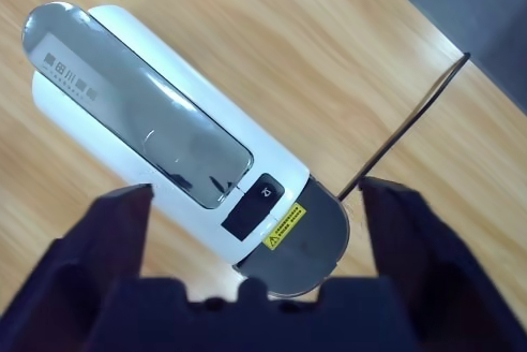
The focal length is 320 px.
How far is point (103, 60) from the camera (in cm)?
20.6
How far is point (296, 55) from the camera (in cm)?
43.8
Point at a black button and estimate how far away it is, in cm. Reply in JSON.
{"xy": [259, 199], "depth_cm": 21.6}
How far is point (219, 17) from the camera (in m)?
0.43
